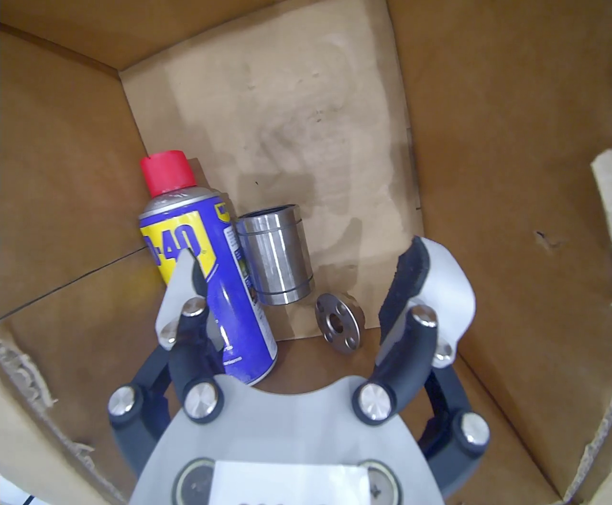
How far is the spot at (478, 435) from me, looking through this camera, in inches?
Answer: Maybe 2.2 inches.
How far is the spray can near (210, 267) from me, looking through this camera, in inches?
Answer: Maybe 6.4 inches.
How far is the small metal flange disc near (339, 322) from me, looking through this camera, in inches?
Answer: Maybe 8.3 inches.
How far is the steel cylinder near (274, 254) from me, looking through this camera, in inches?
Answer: Maybe 6.4 inches.
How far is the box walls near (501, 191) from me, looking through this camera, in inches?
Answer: Maybe 3.7 inches.
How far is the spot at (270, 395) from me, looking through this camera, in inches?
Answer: Maybe 2.4 inches.
